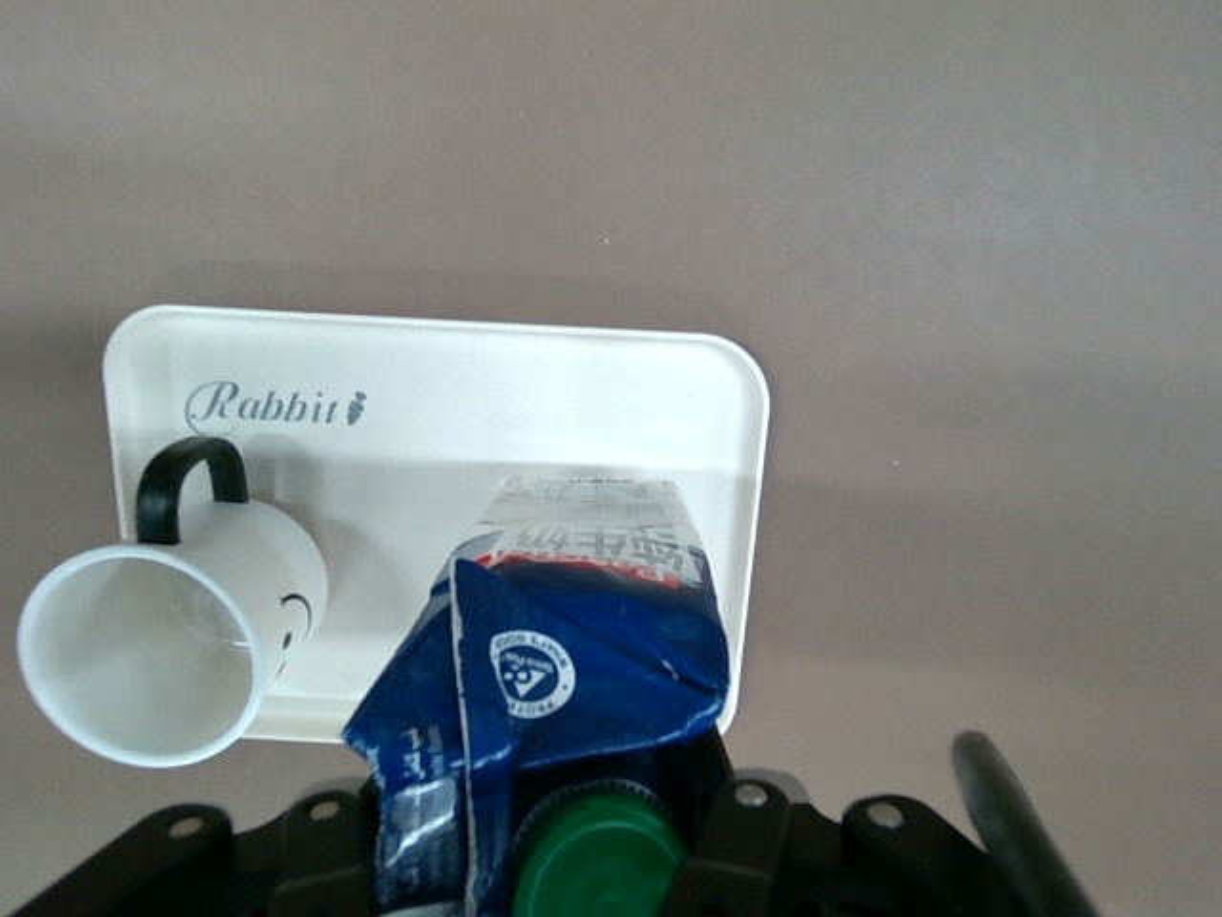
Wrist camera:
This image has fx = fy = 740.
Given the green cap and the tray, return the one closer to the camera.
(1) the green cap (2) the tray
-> 1
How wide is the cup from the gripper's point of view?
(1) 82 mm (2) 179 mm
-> 1
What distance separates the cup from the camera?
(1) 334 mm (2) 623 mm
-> 1
